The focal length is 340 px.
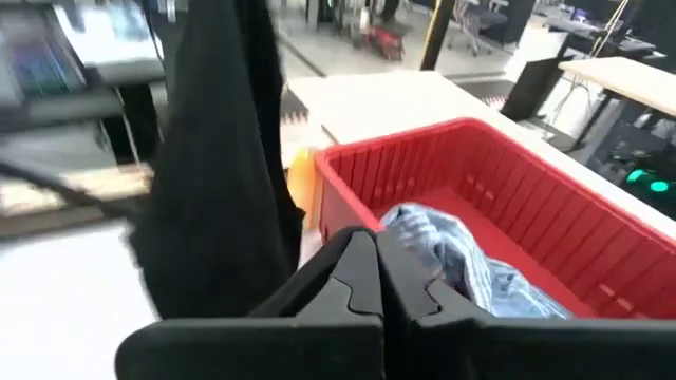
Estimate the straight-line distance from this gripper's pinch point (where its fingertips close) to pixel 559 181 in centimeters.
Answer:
70.7

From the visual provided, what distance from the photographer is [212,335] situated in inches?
1.35

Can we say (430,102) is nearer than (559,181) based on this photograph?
No

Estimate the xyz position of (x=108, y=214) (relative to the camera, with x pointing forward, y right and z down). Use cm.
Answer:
(70.9, -48.7, 5.0)

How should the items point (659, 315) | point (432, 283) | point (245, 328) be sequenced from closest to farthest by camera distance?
point (245, 328)
point (432, 283)
point (659, 315)

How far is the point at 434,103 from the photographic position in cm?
128.6

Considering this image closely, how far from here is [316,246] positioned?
2.414 ft

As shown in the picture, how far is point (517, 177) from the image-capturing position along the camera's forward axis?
29.42 inches

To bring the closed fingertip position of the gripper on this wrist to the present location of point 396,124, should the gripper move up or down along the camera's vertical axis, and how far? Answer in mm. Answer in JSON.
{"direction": "up", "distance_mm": 237}

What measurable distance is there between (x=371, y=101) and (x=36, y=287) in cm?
101.0

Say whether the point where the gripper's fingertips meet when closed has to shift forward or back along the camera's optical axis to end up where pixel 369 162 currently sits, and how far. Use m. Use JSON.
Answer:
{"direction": "forward", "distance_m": 0.596}

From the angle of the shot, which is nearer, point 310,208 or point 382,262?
point 382,262

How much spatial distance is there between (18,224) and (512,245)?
103.5 centimetres

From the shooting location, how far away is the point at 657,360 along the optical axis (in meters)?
0.034

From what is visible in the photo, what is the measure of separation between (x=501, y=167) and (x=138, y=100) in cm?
98.1

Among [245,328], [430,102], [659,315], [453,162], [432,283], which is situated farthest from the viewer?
[430,102]

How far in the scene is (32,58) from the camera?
1.018m

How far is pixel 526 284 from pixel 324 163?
415mm

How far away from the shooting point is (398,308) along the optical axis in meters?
0.070

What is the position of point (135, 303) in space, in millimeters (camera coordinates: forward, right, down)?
(580, -351, 193)

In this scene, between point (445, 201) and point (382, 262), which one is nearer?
point (382, 262)

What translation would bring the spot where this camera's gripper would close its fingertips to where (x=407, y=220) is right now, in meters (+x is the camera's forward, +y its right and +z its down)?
(0.520, 0.113, 0.035)

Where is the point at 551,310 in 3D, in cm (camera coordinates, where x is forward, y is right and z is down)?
(56.8, 35.6, 20.2)

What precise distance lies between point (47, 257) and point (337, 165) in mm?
563

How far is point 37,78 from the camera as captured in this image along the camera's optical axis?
94.0cm

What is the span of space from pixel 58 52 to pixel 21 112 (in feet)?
1.046

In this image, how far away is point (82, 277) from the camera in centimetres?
60.2
